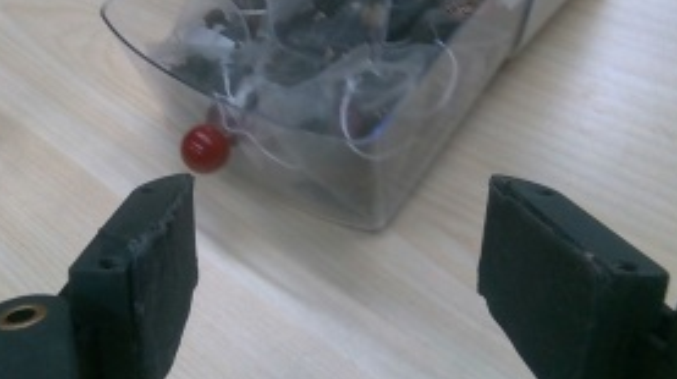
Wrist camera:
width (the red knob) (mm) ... 17
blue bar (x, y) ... not visible
